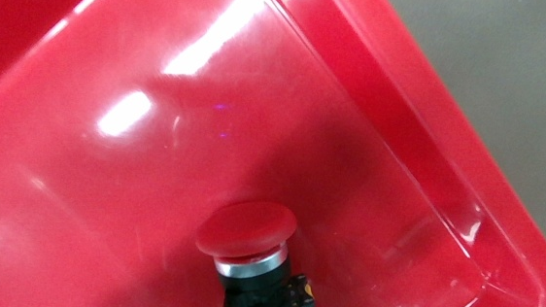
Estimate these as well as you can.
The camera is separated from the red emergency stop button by 142 mm.
